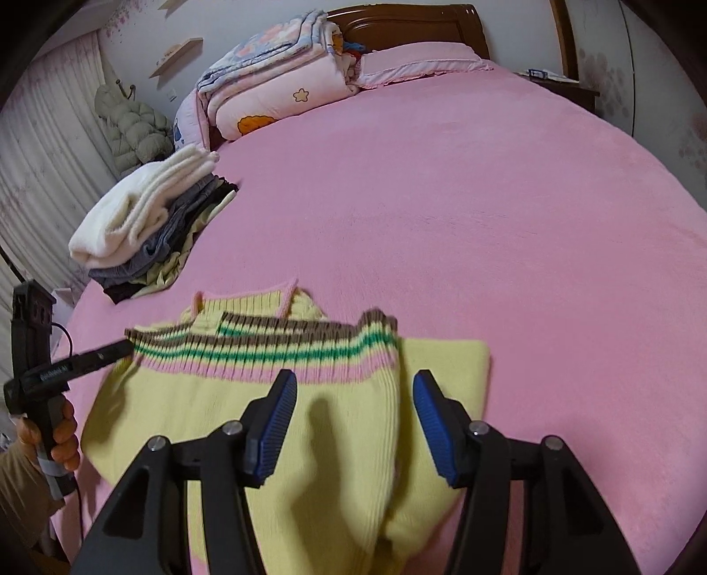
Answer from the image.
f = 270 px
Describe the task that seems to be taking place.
Someone seems to be using hand-held grippers to fold clothes on a bed.
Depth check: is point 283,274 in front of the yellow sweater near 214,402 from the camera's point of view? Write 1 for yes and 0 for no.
0
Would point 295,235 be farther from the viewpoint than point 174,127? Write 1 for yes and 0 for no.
0
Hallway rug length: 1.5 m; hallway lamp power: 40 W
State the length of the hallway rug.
The hallway rug is 1.5 m long.
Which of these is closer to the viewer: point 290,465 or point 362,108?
Point 290,465
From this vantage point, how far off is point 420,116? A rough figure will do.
0.46 m
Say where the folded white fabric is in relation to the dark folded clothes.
On top of them
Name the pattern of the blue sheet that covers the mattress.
The sheet covering the mattress is pink, not blue, and it looks plain.
